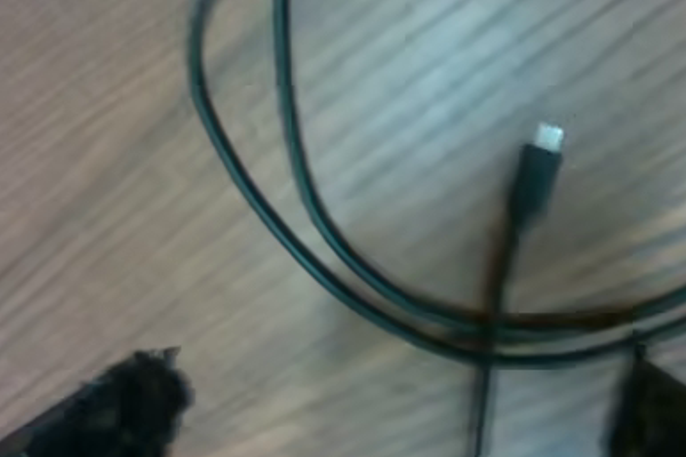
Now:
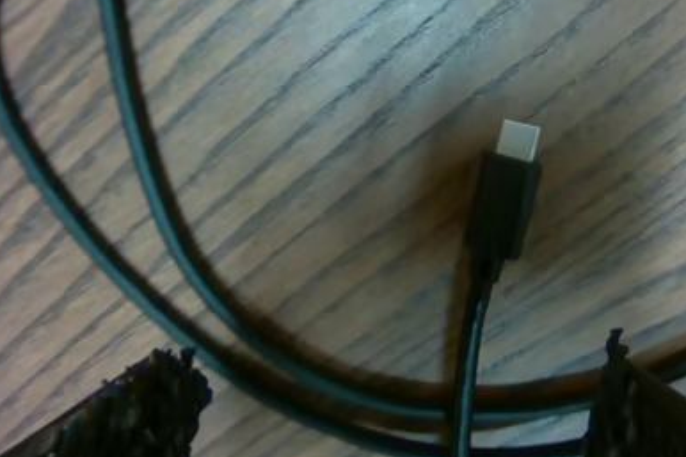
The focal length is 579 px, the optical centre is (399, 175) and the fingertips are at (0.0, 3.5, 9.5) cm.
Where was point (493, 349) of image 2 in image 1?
[519, 287]
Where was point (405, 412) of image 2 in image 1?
[454, 325]
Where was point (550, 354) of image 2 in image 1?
[559, 296]
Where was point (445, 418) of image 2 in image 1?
[481, 331]
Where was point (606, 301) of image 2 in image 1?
[603, 260]
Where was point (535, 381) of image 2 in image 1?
[548, 313]
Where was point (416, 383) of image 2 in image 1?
[464, 309]
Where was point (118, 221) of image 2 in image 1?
[268, 177]
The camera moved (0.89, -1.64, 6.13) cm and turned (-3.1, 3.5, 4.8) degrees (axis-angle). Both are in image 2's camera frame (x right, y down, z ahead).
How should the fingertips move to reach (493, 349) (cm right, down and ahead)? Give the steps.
Match in image 1: (519, 287)
Lens distortion: small
Corrected for the turn = (519, 287) rotated by (3.1, -3.5, -4.8) degrees = (489, 245)
Shift in y = 245 - 349 = -104 px
Pixels from centre = 245 - 175 = 70 px
Depth = (focal length * move down - pixels from centre * move ahead) / shift = (579 * (-1.64) - 70 * 6.13) / (-104) = (-949.56 - 429.1) / (-104) = -1378.66 / (-104) = 13.3 cm
Right of the camera = (x - centre x) * depth / focal length = (493 - 399) * 13.3 / 579 = 2.2 cm
Down from the camera = (y - centre y) * depth / focal length = (349 - 175) * 13.3 / 579 = 4.0 cm
Offset = (right, down, depth) - fingertips = (2.2, 4.0, 13.3) - (0.0, 3.5, 9.5) = (2.2, 0.5, 3.8) cm
Between the fingers? no
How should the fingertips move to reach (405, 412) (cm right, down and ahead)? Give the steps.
Match in image 1: (454, 325)
Lens distortion: small
Corrected for the turn = (454, 325) rotated by (3.1, -3.5, -4.8) degrees = (429, 288)
Shift in y = 288 - 412 = -124 px
Pixels from centre = 288 - 175 = 113 px
Depth = (focal length * move down - pixels from centre * move ahead) / shift = (579 * (-1.64) - 113 * 6.13) / (-124) = (-949.56 - 692.69) / (-124) = -1642.25 / (-124) = 13.2 cm
Right of the camera = (x - centre x) * depth / focal length = (405 - 399) * 13.2 / 579 = 0.1 cm
Down from the camera = (y - centre y) * depth / focal length = (412 - 175) * 13.2 / 579 = 5.4 cm
Offset = (right, down, depth) - fingertips = (0.1, 5.4, 13.2) - (0.0, 3.5, 9.5) = (0.1, 1.9, 3.7) cm
Between the fingers? no
